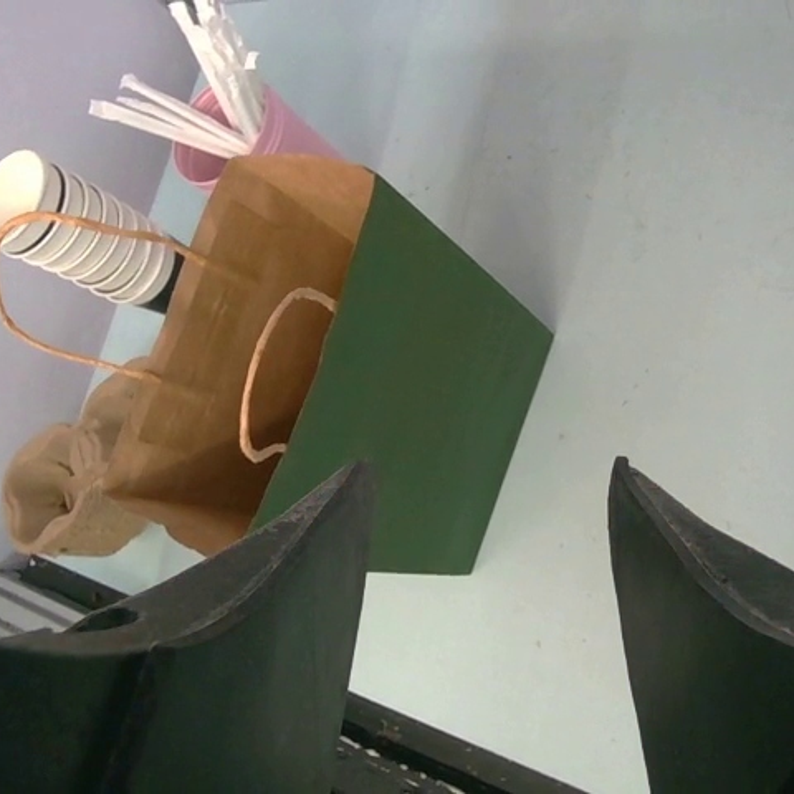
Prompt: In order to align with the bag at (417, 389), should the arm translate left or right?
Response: Left

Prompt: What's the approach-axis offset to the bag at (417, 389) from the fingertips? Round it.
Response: Approximately 20cm

